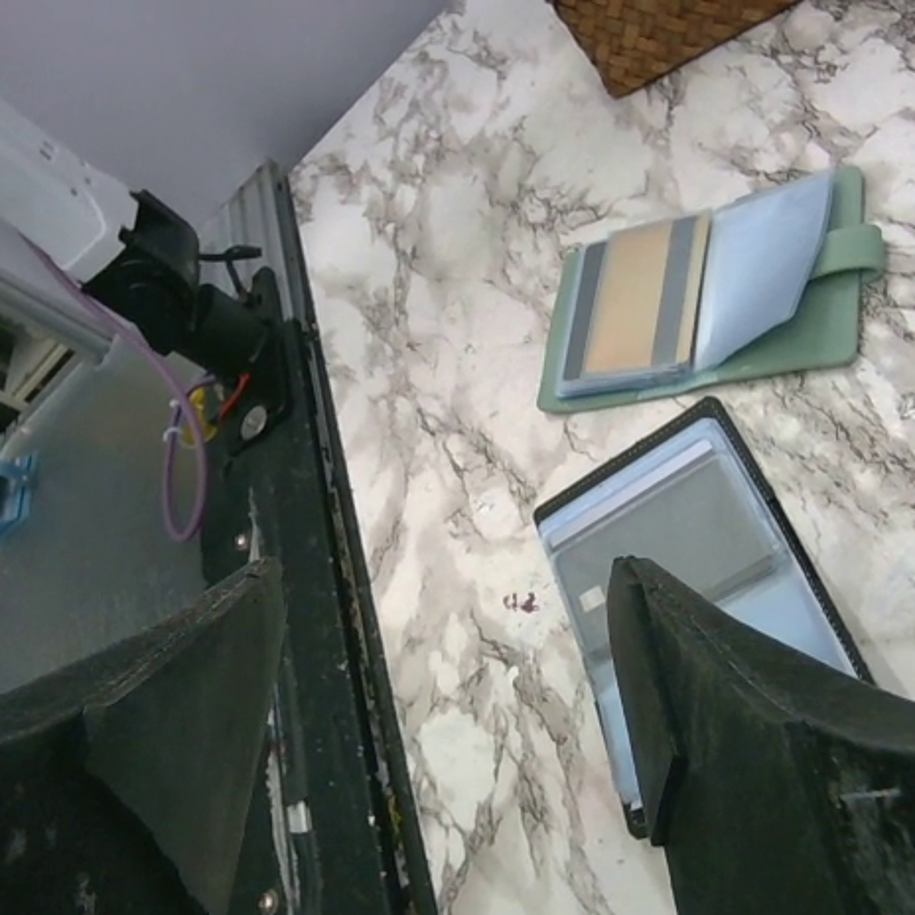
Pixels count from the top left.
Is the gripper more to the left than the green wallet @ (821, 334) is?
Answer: yes
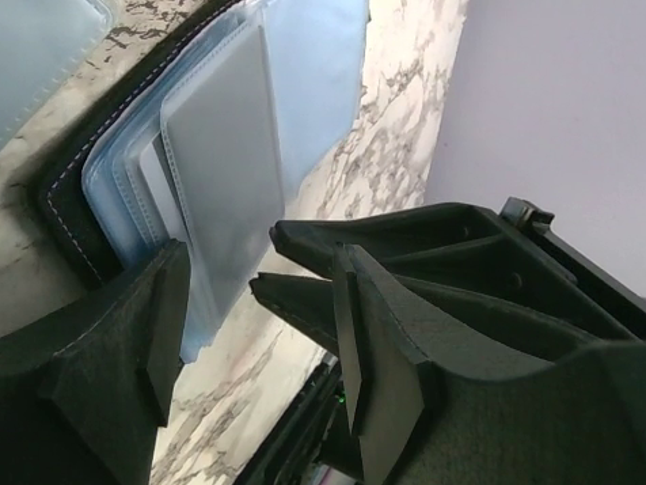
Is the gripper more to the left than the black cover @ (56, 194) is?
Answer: no
